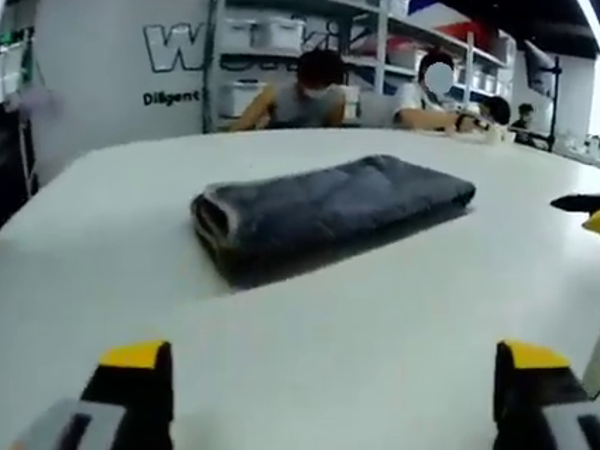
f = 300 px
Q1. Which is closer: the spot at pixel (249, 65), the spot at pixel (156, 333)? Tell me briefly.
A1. The spot at pixel (156, 333) is nearer the lens.

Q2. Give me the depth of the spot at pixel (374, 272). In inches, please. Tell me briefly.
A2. The camera is 10.3 inches from the spot at pixel (374, 272).

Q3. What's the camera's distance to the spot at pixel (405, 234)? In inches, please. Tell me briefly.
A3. That's 13.1 inches.

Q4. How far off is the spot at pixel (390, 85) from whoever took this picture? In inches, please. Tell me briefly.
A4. Roughly 119.0 inches from the viewpoint.

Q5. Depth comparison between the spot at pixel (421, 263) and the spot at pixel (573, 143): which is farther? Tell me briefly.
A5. the spot at pixel (573, 143)

